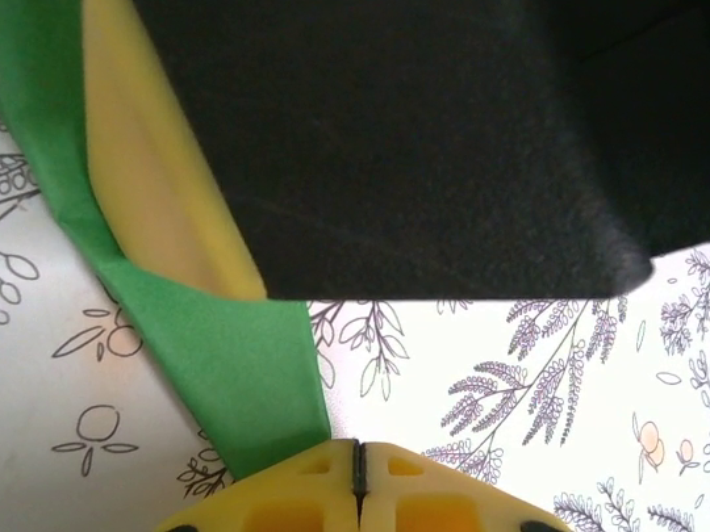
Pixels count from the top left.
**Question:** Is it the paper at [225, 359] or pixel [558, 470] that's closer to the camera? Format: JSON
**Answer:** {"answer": "paper at [225, 359]"}

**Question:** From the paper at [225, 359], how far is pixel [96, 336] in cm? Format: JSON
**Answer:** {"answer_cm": 2.0}

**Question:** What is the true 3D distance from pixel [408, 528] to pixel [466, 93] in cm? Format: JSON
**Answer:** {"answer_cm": 5.8}

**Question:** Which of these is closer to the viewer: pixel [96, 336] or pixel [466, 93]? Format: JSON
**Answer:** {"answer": "pixel [466, 93]"}

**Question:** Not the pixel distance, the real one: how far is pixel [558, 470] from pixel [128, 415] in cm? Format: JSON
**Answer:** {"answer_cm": 10.3}

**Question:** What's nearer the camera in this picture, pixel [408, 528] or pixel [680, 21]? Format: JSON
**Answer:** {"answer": "pixel [680, 21]"}

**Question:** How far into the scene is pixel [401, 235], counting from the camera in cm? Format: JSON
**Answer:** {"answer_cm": 4.6}

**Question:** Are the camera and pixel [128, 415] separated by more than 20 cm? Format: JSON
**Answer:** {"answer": false}

